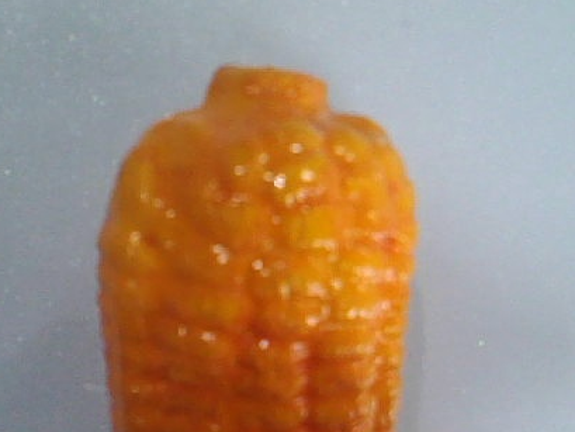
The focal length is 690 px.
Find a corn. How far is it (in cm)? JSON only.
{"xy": [256, 242], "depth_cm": 8.1}
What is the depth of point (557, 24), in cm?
12.4
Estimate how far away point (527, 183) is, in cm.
12.8
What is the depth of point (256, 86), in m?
0.09
